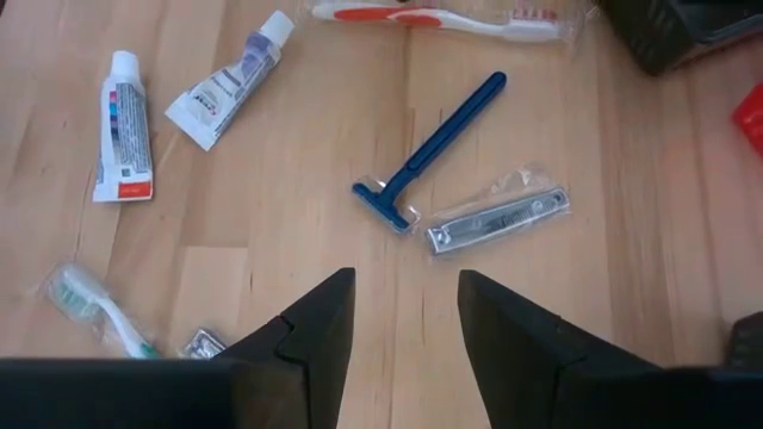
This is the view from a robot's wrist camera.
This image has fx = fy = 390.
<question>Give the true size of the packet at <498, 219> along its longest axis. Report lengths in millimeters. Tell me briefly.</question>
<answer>81mm or so.</answer>
